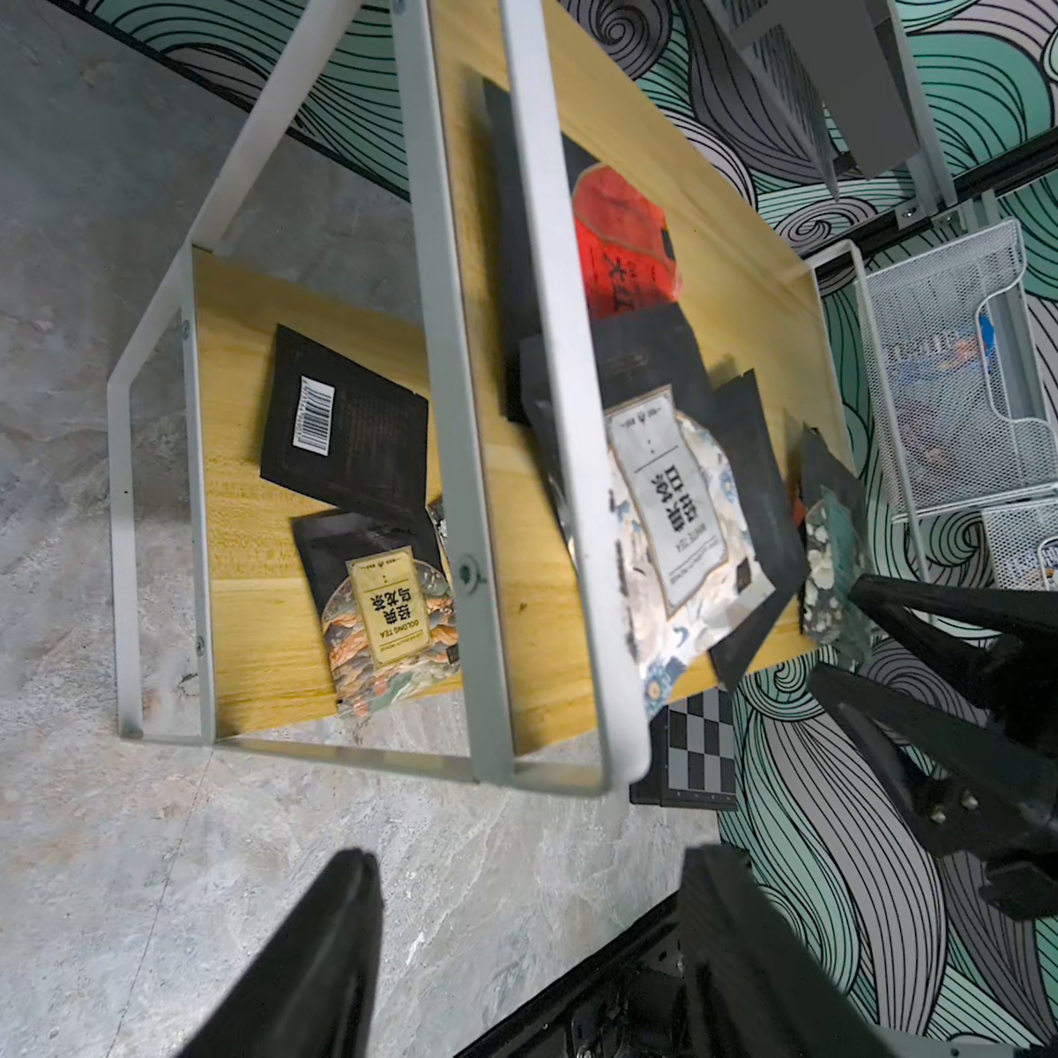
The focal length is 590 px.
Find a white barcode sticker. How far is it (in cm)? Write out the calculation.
Position in the image: (310, 435)
Opposite edges: (310, 451), (317, 381)
Apparent size = sqrt((317 - 310)^2 + (451 - 381)^2) = 70 px
True size ≈ 3.4 cm
Distance = focal length * true size / apparent size = 590 * 3.4 / 70 = 28.7 cm
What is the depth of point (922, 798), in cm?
24.7
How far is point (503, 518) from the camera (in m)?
0.12
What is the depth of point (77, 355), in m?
0.36
